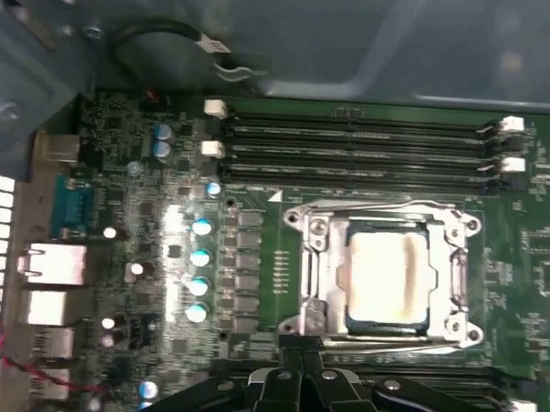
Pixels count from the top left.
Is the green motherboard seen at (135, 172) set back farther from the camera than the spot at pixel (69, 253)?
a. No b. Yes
b
